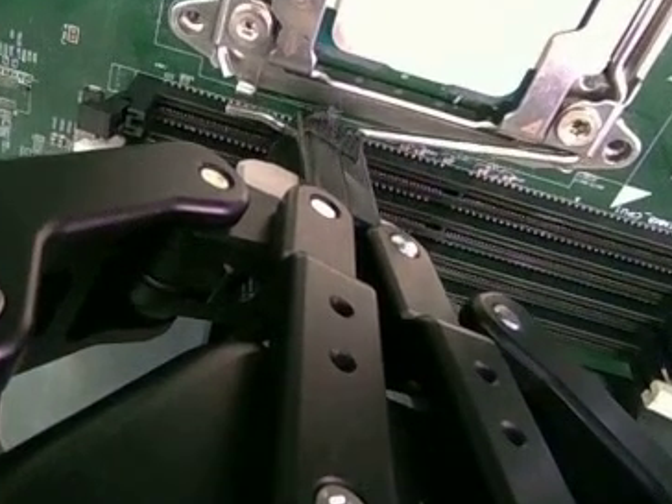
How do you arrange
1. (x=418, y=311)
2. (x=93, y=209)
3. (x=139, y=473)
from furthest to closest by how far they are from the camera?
(x=418, y=311)
(x=93, y=209)
(x=139, y=473)

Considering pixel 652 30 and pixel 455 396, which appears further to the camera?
pixel 652 30

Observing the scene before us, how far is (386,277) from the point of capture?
0.388ft

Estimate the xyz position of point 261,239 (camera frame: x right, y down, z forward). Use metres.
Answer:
(-0.012, -0.002, 0.112)

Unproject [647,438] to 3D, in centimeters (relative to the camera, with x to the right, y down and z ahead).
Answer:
(4.3, 2.6, 10.8)

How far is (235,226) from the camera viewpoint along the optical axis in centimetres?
11.1

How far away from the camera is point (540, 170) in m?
0.165

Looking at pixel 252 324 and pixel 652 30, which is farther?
pixel 652 30

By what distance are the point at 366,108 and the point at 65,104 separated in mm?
69

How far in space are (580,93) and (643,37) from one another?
1.5 centimetres

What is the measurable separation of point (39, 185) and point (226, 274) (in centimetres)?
3.3

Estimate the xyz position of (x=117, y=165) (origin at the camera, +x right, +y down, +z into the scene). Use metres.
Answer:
(-0.031, -0.012, 0.101)

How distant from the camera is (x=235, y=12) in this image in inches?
5.52

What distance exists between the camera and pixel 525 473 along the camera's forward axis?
0.276ft

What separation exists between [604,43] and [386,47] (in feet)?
0.134

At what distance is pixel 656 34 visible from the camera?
0.140 meters

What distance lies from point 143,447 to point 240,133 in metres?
0.099

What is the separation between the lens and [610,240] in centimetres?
17.3

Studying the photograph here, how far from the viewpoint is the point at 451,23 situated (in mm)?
137

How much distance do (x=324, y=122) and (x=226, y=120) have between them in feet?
0.076

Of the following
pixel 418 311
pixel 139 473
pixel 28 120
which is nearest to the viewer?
pixel 139 473

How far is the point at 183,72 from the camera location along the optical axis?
0.510ft

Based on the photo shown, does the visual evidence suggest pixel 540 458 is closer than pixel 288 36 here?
Yes
